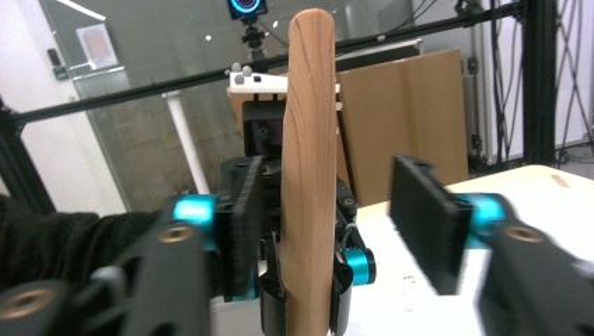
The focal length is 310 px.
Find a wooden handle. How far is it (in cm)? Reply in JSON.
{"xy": [308, 196], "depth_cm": 9.4}
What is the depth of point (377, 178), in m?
1.963
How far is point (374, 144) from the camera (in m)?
1.907
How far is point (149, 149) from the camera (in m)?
2.385
